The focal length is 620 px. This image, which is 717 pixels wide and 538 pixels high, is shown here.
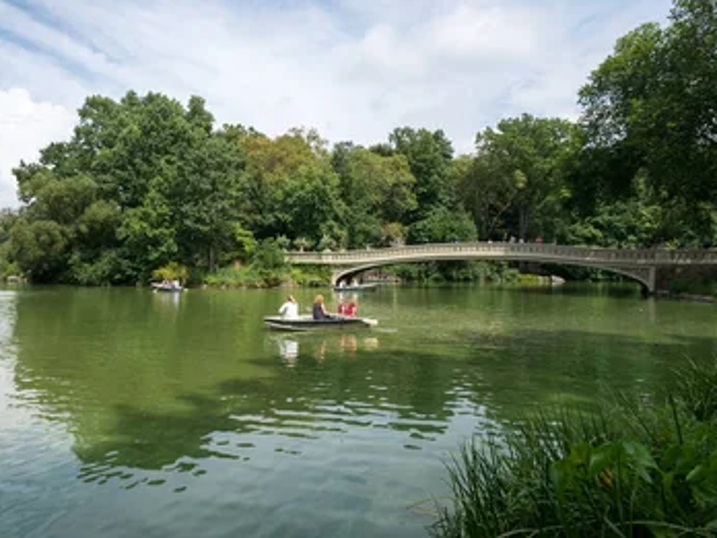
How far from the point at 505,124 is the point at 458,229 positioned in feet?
35.6

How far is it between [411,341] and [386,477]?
441 inches

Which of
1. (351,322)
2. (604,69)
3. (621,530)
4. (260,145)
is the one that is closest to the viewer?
(621,530)

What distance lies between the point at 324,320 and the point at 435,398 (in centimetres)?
904

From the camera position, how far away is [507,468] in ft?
18.5

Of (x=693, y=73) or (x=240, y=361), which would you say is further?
(x=693, y=73)

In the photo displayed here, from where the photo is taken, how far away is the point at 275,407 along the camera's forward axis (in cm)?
1023

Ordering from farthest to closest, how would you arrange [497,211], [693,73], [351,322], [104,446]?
[497,211], [693,73], [351,322], [104,446]

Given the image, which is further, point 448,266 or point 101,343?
point 448,266

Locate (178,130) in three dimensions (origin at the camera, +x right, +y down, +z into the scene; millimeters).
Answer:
(-13806, -10582, 45435)

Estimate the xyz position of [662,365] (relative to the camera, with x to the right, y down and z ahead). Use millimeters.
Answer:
(6488, 2094, 14810)

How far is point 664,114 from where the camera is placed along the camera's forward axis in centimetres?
2943

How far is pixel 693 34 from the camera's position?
29.5 meters

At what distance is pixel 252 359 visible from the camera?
14.6 metres

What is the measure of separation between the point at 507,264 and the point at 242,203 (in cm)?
2676

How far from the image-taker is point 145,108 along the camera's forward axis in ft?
157

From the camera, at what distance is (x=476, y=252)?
43.1m

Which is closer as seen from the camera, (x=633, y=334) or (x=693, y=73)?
(x=633, y=334)

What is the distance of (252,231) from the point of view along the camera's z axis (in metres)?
51.0

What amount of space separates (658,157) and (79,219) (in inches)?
1442

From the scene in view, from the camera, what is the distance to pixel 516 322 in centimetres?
2371

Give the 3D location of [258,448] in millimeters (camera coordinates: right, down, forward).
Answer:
(-1319, 2331, 7984)

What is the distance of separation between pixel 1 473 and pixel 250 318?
56.5 ft
